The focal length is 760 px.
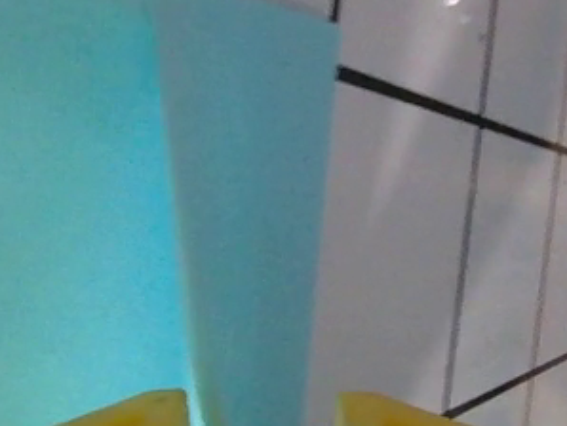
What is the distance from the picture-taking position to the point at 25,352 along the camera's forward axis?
113 mm

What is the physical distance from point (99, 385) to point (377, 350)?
10.2 cm

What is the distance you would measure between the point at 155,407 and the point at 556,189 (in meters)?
0.292

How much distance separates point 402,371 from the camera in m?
0.228

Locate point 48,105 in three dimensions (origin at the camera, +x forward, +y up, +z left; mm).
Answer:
(109, 16, 35)

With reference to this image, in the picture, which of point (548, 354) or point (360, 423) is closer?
point (360, 423)

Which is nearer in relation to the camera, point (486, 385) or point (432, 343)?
point (432, 343)

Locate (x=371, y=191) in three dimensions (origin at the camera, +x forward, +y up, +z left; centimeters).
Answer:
(19.7, 0.6, -2.3)

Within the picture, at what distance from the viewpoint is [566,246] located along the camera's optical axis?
36.6 centimetres

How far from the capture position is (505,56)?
0.266m

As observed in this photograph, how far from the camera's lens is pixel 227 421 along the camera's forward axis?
0.157 metres

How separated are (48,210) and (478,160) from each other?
7.00 inches

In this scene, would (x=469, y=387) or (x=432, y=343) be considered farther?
(x=469, y=387)

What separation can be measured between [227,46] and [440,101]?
103 millimetres

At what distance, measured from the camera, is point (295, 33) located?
159 mm

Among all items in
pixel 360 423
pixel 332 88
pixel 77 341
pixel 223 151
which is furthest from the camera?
pixel 332 88

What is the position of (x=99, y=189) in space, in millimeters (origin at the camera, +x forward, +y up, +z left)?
(121, 4, 30)

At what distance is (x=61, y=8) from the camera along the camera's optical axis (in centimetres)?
10.9

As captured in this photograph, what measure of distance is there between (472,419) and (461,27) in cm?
14.4

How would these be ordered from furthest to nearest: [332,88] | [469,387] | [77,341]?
[469,387]
[332,88]
[77,341]

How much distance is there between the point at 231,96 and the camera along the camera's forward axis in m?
0.144

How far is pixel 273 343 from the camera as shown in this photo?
168 millimetres

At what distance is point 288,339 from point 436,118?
89 millimetres
